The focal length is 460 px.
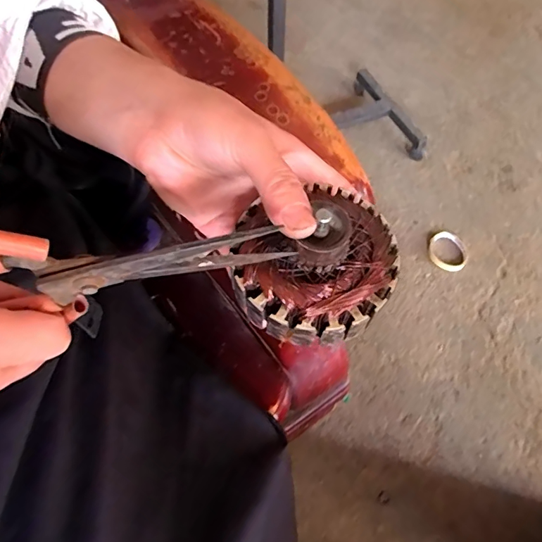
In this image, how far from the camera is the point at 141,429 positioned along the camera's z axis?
376 millimetres

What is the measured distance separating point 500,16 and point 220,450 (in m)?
1.707

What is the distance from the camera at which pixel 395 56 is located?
1.328m

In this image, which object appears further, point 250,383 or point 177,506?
point 250,383

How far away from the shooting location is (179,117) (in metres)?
0.236

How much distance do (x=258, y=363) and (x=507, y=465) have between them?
1.629 feet

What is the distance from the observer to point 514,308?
0.888 meters

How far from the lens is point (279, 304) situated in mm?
227

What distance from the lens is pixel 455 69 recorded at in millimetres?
1294

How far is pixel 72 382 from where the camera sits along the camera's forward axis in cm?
33.3

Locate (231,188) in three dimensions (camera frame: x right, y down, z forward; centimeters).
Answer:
(-2.3, -4.9, 27.0)

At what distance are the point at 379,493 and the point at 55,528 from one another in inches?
22.14

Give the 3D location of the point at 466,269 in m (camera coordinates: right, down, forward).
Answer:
(0.398, -0.004, 0.932)

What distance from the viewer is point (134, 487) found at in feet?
1.079

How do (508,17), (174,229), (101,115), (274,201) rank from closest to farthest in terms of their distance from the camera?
(274,201), (101,115), (174,229), (508,17)

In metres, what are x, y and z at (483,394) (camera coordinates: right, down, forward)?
(0.365, 0.213, 0.788)

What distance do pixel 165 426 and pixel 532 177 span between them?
1.030 meters

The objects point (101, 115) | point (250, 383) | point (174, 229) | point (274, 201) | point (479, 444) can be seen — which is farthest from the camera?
point (479, 444)

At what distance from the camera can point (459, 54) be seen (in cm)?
134.5

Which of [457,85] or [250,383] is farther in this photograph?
[457,85]

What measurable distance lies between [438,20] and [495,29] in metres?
0.178

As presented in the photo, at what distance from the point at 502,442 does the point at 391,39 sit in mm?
1159

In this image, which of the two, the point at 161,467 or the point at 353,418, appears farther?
the point at 353,418
